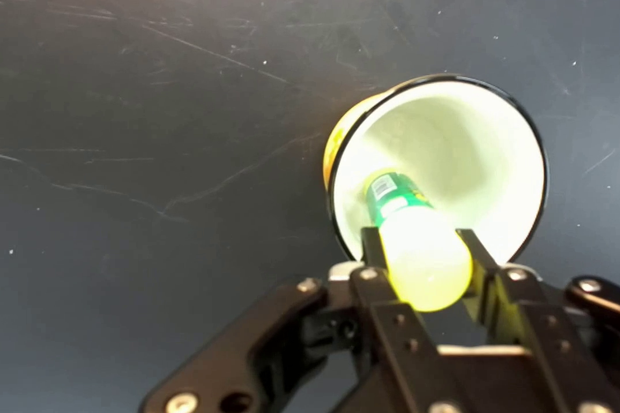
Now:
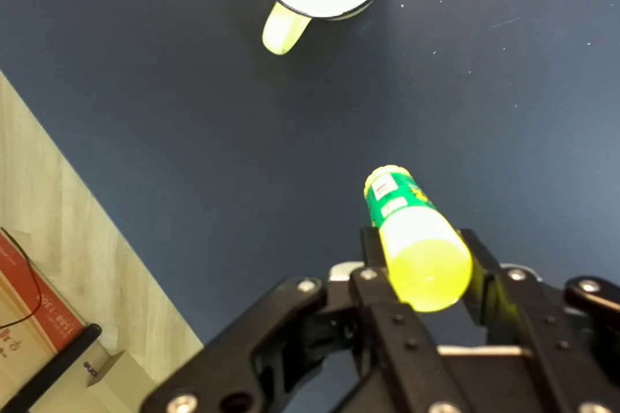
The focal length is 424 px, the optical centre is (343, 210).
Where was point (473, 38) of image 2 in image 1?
[571, 191]
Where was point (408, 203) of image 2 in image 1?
moved
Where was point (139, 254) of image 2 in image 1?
out of view
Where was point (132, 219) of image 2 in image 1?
out of view
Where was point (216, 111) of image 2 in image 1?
hidden
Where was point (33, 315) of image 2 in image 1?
out of view
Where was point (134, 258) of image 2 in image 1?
out of view
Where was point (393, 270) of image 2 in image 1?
moved
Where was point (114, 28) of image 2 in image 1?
[131, 352]
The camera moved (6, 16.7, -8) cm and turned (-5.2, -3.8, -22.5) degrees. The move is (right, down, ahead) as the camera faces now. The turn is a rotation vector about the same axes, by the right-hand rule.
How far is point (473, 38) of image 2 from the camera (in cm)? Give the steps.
Same point in image 1: (571, 191)
Lens distortion: small
With the camera's turn undone = (571, 191) rotated by (5.2, 3.8, 22.5) degrees = (605, 250)
Disparity in y = 250 − 38 = 212 px
Pixels from centre = 250 − 210 = 40 px
Depth = (focal length × move down − pixels from centre × move ahead) ÷ disparity = (424 × 16.7 − 40 × (-8)) ÷ 212 = (7080.8 − (-320)) ÷ 212 = 7400.8 ÷ 212 = 34.9 cm
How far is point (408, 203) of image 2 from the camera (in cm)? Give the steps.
Same point in image 1: it moved, so can't triangulate
Depth ≈ 17.7 cm
